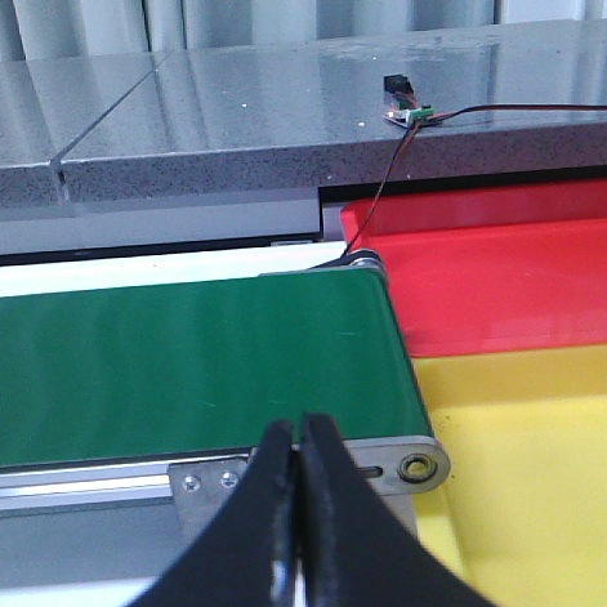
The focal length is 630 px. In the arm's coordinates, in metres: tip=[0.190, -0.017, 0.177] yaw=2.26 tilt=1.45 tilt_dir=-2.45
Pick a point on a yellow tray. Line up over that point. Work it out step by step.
Yellow tray: pixel (572, 508)
Spot straight below the gripper: below the picture
Error right in the picture: about 0.116 m
Error up in the picture: about 0.135 m
Picture right, in the arm's axes = (cos(yaw), sin(yaw)) = (cos(2.26), sin(2.26)) = (-0.636, 0.772)
Picture up, in the arm's axes = (-sin(yaw), cos(yaw)) = (-0.772, -0.636)
Move = error right * picture right + error up * picture up = 0.116 * (-0.636, 0.772) + 0.135 * (-0.772, -0.636) = (-0.178, 0.004) m
Target = tip + move = (0.190, -0.017) + (-0.178, 0.004) = (0.012, -0.013) m
Distance to move = sqrt((-0.178)^2 + 0.004^2) = 0.178 m
Lined up before the move (within 0.02 m)? 0.178 >= 0.02, so no
